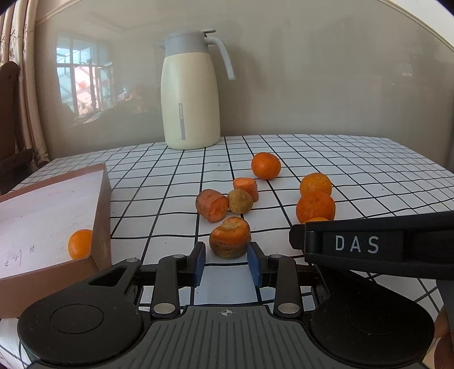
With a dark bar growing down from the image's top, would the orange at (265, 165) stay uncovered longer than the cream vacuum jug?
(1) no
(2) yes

(2)

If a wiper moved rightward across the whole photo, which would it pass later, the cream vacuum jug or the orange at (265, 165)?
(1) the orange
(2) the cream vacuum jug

(1)

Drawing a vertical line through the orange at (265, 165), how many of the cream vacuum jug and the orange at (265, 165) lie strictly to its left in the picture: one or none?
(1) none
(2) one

(2)

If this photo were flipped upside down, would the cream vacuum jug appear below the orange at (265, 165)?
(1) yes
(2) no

(1)

